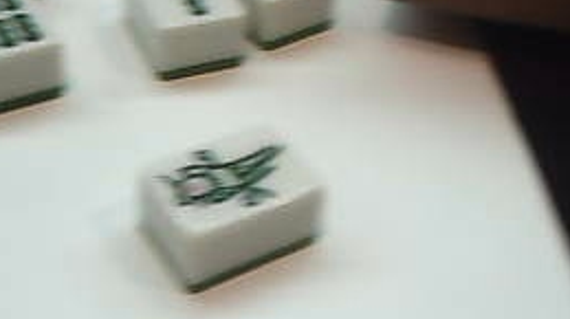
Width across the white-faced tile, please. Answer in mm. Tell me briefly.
Best guess: 49 millimetres.
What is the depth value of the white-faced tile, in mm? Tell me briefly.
Around 266 millimetres.
